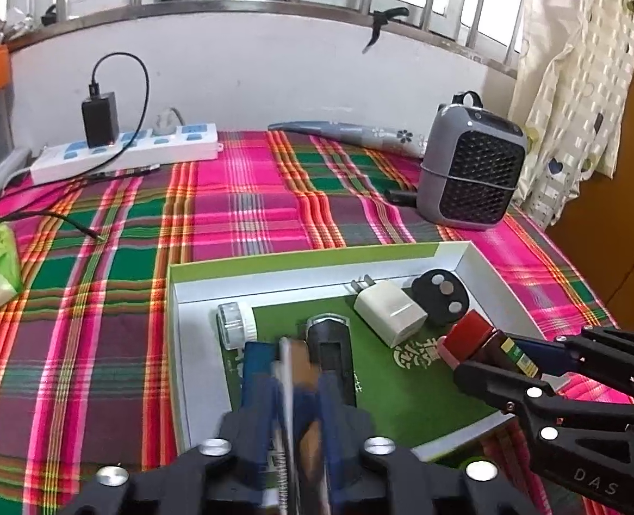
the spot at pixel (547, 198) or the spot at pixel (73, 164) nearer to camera spot at pixel (73, 164)
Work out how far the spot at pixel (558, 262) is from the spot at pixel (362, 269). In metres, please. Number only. 0.301
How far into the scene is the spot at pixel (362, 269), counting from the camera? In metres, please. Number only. 0.245
